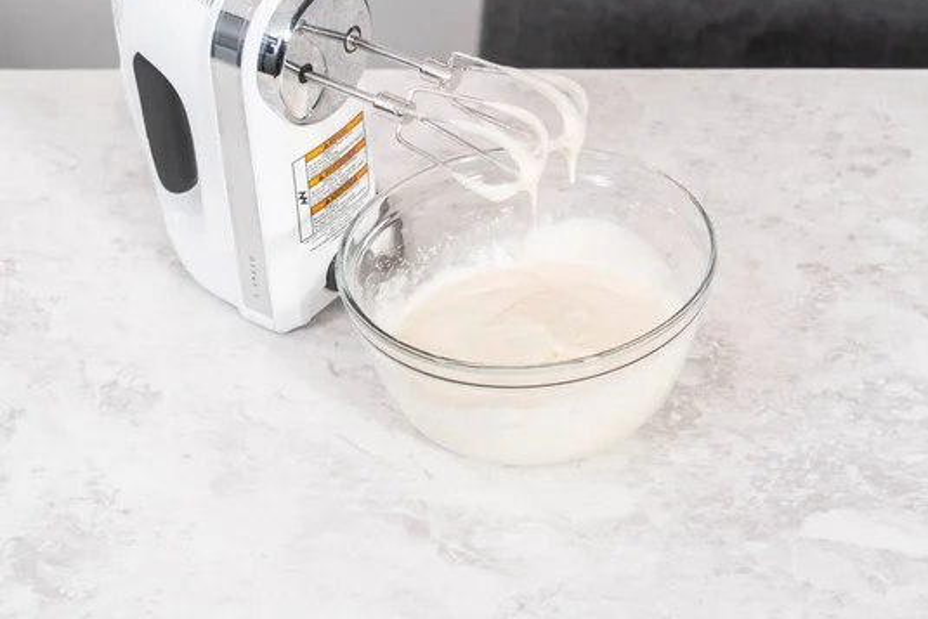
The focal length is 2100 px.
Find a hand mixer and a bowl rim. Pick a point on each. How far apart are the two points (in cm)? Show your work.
Hand mixer: at (276, 113), depth ≈ 118.0 cm
Bowl rim: at (547, 366), depth ≈ 110.2 cm
Difference in the image plane ≈ 20.5 cm
Depth difference = 118.0 − 110.2 = 7.8 cm
Straight-line distance = √(difference in the image plane² + depth difference²) = √(20.5² + 7.8²) = 21.9 cm
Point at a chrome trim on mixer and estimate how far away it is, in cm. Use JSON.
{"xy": [238, 125], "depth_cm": 118.5}
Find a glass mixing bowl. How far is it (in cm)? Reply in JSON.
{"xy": [542, 390], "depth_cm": 111.7}
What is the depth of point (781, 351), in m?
1.231
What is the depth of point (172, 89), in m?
1.227
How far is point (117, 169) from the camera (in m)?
1.416
